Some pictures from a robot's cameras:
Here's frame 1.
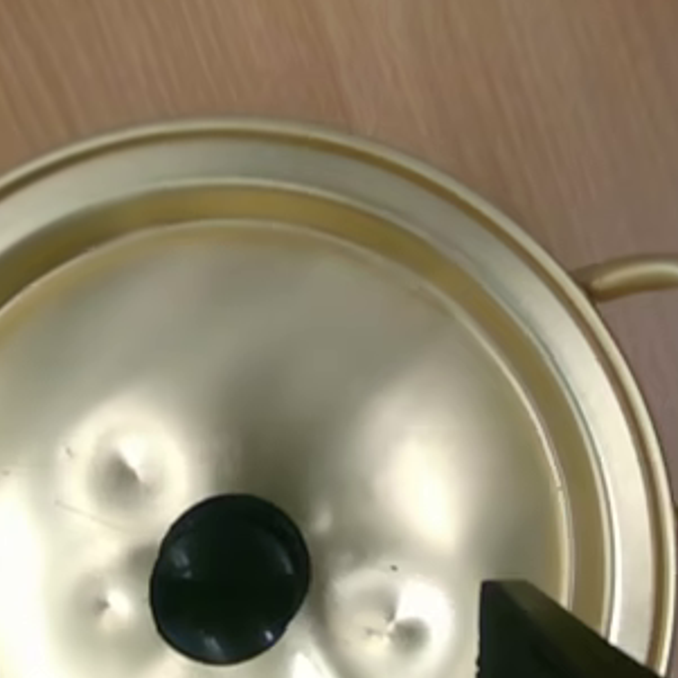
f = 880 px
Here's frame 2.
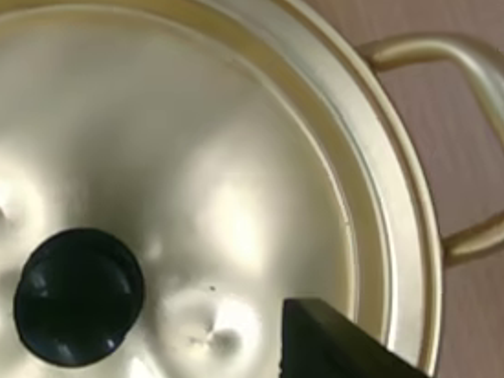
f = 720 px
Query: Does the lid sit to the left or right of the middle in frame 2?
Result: Left
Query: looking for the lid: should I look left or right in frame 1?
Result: Left
